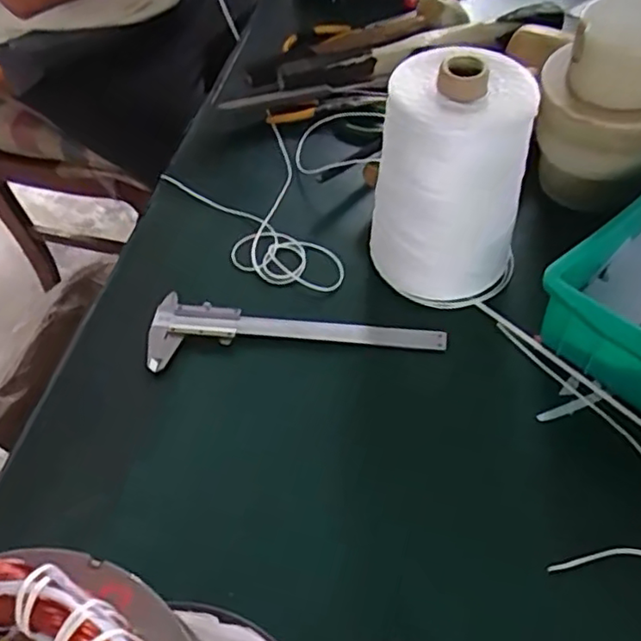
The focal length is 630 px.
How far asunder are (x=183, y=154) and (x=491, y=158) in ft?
1.29

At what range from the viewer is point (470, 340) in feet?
1.56

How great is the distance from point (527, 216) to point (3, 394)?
0.71 m

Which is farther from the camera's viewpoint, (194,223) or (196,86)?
(196,86)

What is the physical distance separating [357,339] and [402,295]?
54mm

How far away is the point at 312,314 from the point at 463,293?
0.390 feet

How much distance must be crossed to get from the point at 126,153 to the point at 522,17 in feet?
2.14

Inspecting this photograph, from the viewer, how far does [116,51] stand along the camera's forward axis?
38.90 inches

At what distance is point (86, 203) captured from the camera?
1.73m

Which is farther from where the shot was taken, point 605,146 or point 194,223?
point 194,223

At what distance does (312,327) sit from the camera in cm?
49.4

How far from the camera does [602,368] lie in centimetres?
43.4

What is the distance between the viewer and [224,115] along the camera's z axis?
26.53 inches

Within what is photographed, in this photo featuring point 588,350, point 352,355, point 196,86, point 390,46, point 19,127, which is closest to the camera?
point 588,350

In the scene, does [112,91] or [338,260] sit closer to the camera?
[338,260]

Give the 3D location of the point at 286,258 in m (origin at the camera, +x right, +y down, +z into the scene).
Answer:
(-0.029, -0.054, 0.544)

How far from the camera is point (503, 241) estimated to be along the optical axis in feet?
1.50

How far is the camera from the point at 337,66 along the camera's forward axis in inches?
25.84

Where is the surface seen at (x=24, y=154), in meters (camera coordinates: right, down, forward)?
(-0.531, -0.298, 1.139)

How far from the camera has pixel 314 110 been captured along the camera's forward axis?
0.65 m

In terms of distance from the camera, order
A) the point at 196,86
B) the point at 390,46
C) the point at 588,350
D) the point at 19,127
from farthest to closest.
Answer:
the point at 19,127 > the point at 196,86 > the point at 390,46 > the point at 588,350

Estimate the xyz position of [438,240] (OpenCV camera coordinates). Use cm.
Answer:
(8.5, -5.7, 45.3)

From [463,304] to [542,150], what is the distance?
14.2cm
